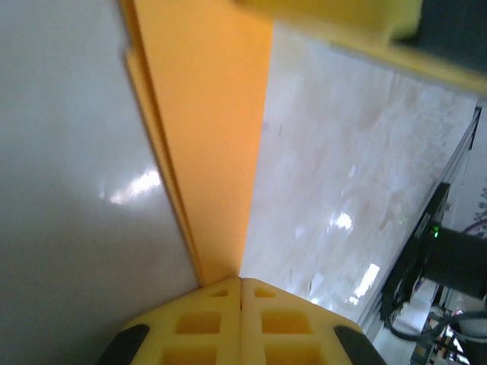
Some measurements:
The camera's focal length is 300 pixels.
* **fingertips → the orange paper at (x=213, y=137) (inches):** 2.0
